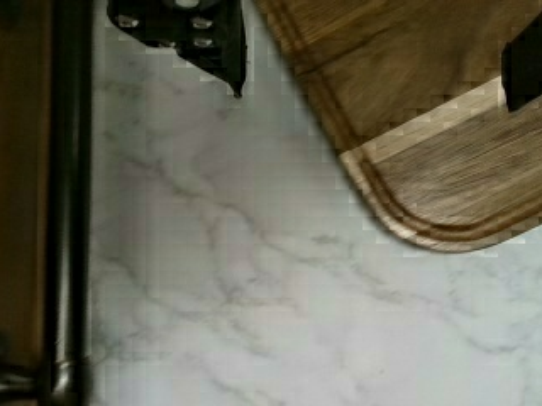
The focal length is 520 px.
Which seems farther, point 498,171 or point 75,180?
point 498,171

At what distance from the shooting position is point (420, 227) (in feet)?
1.038

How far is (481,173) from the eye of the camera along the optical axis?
317mm

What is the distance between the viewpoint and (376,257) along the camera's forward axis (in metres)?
0.331

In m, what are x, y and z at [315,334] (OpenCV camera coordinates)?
(0.028, 0.083, 0.331)

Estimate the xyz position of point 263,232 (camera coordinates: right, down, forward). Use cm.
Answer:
(-0.5, 1.9, 33.9)

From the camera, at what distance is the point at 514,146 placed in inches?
12.44

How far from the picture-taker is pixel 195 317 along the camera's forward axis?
33.9 cm

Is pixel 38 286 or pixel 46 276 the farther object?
pixel 38 286

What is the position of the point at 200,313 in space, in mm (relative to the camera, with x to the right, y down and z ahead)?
(-46, 72, 339)

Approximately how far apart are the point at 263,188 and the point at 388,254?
0.090m

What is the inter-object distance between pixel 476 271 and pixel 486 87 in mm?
113

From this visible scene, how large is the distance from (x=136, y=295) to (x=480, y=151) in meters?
0.236

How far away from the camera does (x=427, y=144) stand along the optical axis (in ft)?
1.050

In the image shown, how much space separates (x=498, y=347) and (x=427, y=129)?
14.0 centimetres

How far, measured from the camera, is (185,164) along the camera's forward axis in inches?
13.70

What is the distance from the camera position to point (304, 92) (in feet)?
1.087

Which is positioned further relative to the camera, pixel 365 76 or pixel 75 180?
pixel 365 76

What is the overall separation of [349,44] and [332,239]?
12.4 cm

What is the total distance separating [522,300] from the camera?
1.051 ft

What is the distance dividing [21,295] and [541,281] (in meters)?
0.313
